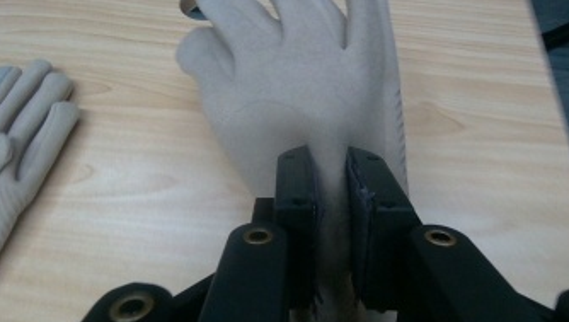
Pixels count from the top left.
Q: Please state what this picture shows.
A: The picture shows a black robotic gripper positioned over a light-coloured glove on a wooden surface, with part of another glove visible at the left.
Q: Let me know the depth of the surface at [377, 290]. Use cm.
A: around 8 cm
Q: Checking: how far is the surface at [31, 266] from my camera right now? Use cm.
A: around 19 cm
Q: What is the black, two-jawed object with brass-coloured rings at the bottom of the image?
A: It is a gripper.
Q: 10 cm: is the beige glove at [305, 70] farther than that from the camera?
A: yes
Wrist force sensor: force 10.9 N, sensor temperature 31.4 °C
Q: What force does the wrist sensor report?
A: 10.9 N
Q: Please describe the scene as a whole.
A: A pale glove lies on a surface with a light wood grain, and the two jaws of a black gripper are on either side of its lower part. Part of a similar glove is visible at the left edge. A small portion of a round object appears near the top, and a dark area lies beyond the surface at the upper right.
